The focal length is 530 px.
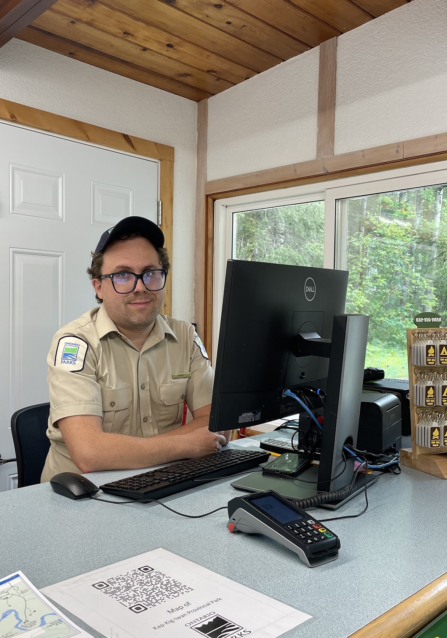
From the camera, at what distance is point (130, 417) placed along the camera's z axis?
172cm

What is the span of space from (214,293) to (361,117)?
129 centimetres

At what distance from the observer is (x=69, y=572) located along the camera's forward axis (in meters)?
0.81

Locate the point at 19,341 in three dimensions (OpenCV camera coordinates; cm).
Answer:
(-93, 10, 240)

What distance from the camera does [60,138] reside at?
253cm

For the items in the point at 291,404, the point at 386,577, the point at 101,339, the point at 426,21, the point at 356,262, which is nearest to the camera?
the point at 386,577

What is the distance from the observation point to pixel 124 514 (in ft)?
3.46

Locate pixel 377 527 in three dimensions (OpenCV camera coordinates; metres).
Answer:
(0.30, 0.40, 1.01)

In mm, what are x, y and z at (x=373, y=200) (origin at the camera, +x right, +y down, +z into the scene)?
(687, -543, 2414)

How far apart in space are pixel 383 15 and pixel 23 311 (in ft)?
6.71

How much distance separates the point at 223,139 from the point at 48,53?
101 cm

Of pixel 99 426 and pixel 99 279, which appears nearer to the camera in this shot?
pixel 99 426

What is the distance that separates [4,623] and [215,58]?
2564mm

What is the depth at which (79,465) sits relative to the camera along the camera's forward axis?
4.55 feet

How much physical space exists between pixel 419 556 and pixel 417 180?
1720 mm

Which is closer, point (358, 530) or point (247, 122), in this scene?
point (358, 530)

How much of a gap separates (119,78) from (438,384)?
7.48ft

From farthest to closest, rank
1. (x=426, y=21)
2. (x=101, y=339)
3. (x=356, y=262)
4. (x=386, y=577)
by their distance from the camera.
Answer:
(x=356, y=262), (x=426, y=21), (x=101, y=339), (x=386, y=577)

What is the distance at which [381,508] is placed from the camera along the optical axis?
43.9 inches

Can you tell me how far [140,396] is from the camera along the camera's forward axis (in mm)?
1737

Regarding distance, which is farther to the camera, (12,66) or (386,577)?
(12,66)

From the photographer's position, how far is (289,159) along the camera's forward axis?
8.65 ft

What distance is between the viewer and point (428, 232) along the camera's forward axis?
2.22m
